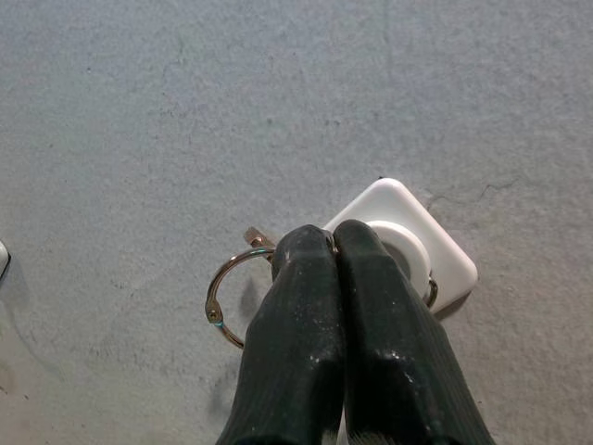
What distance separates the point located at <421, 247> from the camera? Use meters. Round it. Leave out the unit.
0.11
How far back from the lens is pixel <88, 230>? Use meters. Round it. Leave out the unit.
0.18
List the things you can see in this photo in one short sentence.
Two dark gripper fingers, a metal ring, a white square piece with a round center, a partly visible object at the left edge, and a pale textured surface.
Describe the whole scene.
Two dark, shiny gripper fingers reach up from the bottom of the picture and are closed together over a white square piece with rounded corners and a raised round center. A metal ring sticks out to the left of the fingers. The background is a pale bluish-grey textured surface, with part of another object just visible at the left edge.
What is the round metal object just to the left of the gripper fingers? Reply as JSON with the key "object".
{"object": "metal ring"}
